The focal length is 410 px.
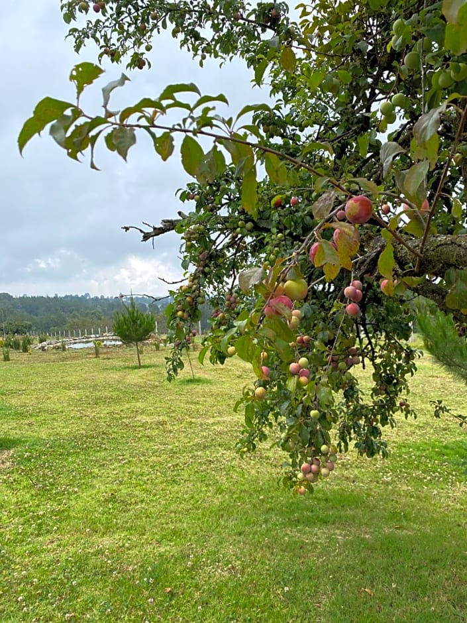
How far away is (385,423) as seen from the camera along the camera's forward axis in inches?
83.0

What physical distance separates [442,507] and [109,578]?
2651mm

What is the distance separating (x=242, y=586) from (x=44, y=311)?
180 ft

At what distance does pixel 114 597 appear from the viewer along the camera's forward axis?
2.24 meters

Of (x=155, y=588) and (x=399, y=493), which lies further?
(x=399, y=493)

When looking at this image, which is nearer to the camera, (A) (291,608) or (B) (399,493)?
(A) (291,608)

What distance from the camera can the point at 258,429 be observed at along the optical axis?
79.0 inches

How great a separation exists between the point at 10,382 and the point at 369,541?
934 cm

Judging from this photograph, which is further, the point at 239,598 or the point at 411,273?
the point at 239,598

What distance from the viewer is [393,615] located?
6.81ft

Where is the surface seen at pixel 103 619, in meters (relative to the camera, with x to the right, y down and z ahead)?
(-0.65, 1.54, 2.07)

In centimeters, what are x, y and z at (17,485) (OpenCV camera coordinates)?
(-201, 162, 384)

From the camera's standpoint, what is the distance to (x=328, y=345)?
4.78 feet

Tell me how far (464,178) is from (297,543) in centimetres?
255

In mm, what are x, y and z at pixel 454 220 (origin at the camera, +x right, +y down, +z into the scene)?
(898, -371, 1683)

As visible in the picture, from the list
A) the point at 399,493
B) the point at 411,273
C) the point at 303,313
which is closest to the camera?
the point at 411,273

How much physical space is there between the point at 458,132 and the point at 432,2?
0.85 metres

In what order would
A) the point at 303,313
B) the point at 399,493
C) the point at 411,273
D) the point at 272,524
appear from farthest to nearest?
the point at 399,493 > the point at 272,524 > the point at 303,313 > the point at 411,273

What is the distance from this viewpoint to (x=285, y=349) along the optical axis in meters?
0.58

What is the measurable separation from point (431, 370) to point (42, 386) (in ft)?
32.4

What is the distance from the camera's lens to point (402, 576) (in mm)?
2408

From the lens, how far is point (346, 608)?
6.99 ft

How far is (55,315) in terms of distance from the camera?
4503 centimetres
